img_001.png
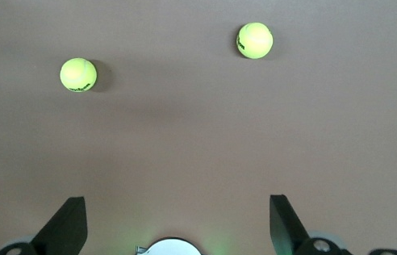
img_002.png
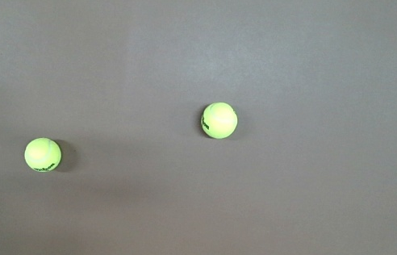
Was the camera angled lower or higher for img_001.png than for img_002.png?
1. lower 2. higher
1.
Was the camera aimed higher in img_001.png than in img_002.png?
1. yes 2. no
2.
